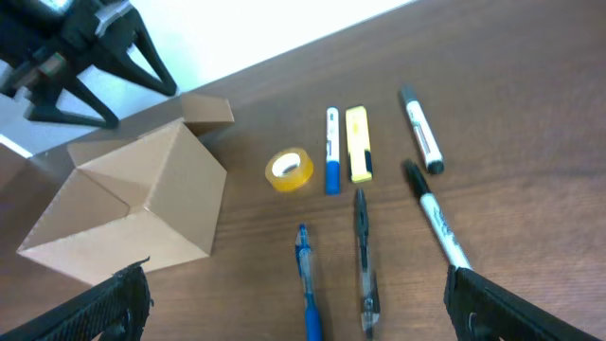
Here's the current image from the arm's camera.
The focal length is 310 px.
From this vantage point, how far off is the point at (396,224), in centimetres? 28.4cm
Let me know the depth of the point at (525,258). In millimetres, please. 224mm
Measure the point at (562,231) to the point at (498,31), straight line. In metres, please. 0.286m
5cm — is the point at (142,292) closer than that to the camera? no
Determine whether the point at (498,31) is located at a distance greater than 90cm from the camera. no
